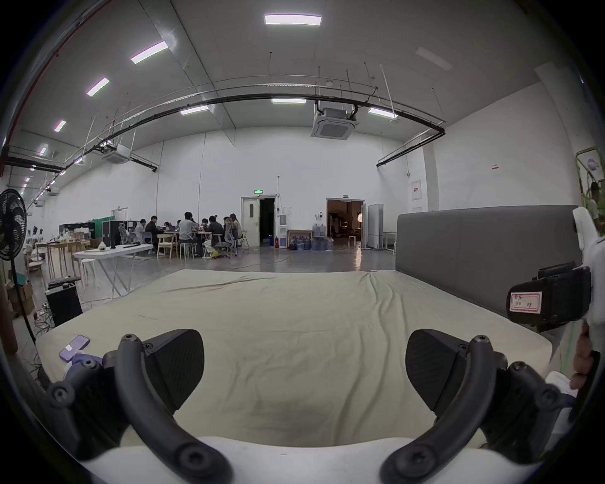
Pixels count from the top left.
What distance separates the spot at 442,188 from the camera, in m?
5.88

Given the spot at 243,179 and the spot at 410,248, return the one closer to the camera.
spot at 410,248

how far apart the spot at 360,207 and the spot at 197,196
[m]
7.20

